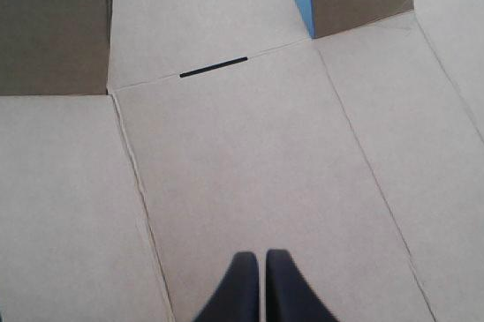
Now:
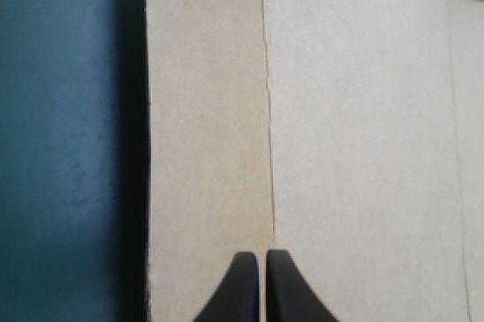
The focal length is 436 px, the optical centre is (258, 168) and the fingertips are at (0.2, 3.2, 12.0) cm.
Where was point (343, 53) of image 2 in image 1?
[209, 136]
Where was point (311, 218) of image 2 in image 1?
[209, 288]
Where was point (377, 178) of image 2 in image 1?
[277, 231]
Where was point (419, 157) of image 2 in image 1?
[324, 196]
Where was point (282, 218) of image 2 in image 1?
[178, 297]
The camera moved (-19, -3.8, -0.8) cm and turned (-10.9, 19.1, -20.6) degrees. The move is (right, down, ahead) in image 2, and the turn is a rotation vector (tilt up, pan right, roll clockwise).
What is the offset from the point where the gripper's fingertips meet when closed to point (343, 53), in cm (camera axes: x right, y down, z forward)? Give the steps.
Same point in image 1: (209, 136)
Lens distortion: small
Corrected for the turn = (209, 136) rotated by (10.9, -19.1, 20.6) degrees = (81, -2)
Parallax in x = 81 - 343 = -262 px
Pixels from centre = 81 - 258 = -177 px
Depth = (focal length * move right - pixels from centre * move ahead) / parallax = (436 * (-19) - (-177) * (-0.8)) / (-262) = (-8284 - 141.6) / (-262) = -8425.6 / (-262) = 32.2 cm
Right of the camera = (x - centre x) * depth / focal length = (343 - 258) * 32.2 / 436 = 6.3 cm
Down from the camera = (y - centre y) * depth / focal length = (53 - 168) * 32.2 / 436 = -8.5 cm
From the fingertips = (right, down, depth) - fingertips = (6.3, -8.5, 32.2) - (0.2, 3.2, 12.0) = (6.1, -11.7, 20.2) cm
Between the fingers? no
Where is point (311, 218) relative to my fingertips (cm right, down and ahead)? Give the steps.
Same point in image 1: (209, 288)
Lens distortion: small
Corrected for the turn = (209, 288) rotated by (10.9, -19.1, 20.6) degrees = (28, 157)
Parallax in x = 28 - 311 = -283 px
Pixels from centre = 28 - 258 = -230 px
Depth = (focal length * move right - pixels from centre * move ahead) / parallax = (436 * (-19) - (-230) * (-0.8)) / (-283) = (-8284 - 184) / (-283) = -8468 / (-283) = 29.9 cm
Right of the camera = (x - centre x) * depth / focal length = (311 - 258) * 29.9 / 436 = 3.6 cm
Down from the camera = (y - centre y) * depth / focal length = (218 - 168) * 29.9 / 436 = 3.4 cm
From the fingertips = (right, down, depth) - fingertips = (3.6, 3.4, 29.9) - (0.2, 3.2, 12.0) = (3.4, 0.2, 17.9) cm
Between the fingers? no
